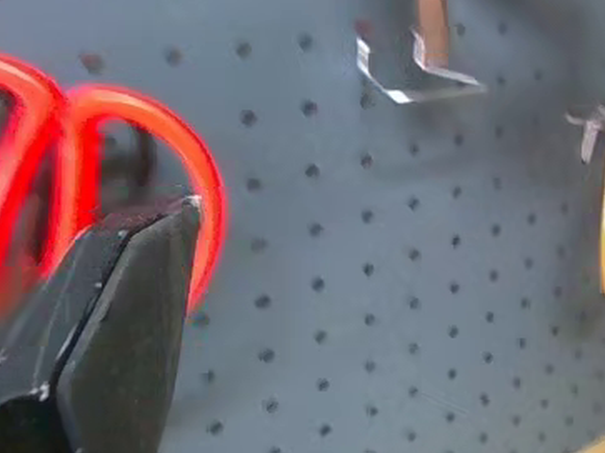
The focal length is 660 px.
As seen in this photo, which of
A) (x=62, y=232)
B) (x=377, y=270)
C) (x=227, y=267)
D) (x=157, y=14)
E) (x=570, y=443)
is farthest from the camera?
(x=570, y=443)

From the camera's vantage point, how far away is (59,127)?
18.1cm

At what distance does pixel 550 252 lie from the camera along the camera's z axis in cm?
32.9

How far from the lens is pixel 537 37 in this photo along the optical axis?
0.910ft

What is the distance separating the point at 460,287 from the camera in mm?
308

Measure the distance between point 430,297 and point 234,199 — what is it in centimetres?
11.2

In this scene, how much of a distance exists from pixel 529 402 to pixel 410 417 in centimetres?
8.3

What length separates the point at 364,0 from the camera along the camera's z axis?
0.768 feet

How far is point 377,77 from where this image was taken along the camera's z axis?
24.6cm

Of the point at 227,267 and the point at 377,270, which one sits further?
the point at 377,270

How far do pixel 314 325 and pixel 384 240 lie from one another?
0.149ft

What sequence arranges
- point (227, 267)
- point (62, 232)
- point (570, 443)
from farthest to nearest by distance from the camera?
point (570, 443)
point (227, 267)
point (62, 232)

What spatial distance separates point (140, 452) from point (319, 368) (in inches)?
8.14

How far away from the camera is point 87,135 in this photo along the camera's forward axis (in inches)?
7.22

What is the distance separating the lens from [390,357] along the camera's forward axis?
30.2 centimetres

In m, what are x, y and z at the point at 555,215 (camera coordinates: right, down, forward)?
(0.128, -0.005, 0.322)

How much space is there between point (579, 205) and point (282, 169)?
0.17 meters

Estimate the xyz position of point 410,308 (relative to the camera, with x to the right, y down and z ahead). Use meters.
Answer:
(0.049, 0.037, 0.298)

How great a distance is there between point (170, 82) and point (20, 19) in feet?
0.15

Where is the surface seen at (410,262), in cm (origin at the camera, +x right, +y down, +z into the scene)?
(4.8, 1.6, 28.8)

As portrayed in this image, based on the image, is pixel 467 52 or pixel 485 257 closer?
pixel 467 52

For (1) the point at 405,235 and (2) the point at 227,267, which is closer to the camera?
(2) the point at 227,267

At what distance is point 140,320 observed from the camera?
0.08m
